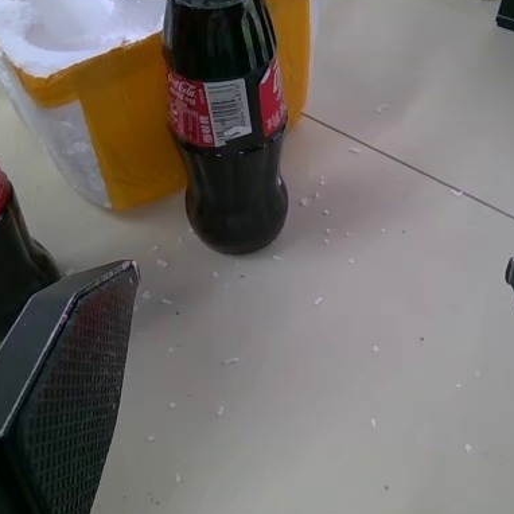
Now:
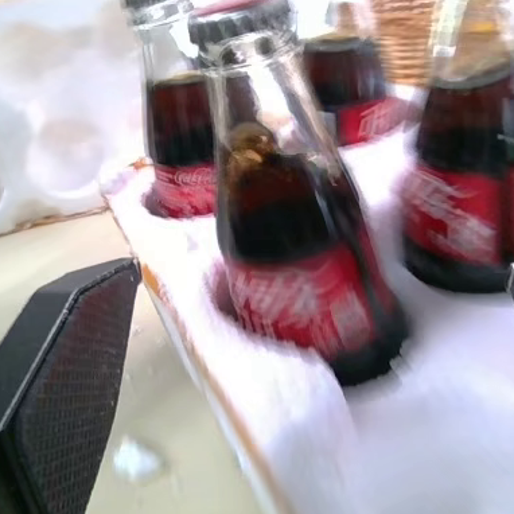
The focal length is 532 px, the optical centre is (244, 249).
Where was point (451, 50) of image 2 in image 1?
out of view
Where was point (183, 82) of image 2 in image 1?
out of view
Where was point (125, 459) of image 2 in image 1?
out of view
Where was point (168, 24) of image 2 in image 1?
out of view
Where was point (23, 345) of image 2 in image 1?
on the gripper
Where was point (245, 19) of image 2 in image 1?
out of view
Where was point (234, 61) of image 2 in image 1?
out of view
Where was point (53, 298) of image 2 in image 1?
on the gripper
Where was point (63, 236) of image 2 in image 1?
out of view
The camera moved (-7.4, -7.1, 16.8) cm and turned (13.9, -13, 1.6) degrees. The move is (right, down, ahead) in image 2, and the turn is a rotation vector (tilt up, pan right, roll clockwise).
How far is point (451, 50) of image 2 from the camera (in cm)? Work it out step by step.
Match in image 1: out of view, so can't triangulate
Estimated depth ≈ 17.4 cm
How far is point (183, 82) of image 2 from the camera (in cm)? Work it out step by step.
Match in image 1: out of view, so can't triangulate
Estimated depth ≈ 23.3 cm
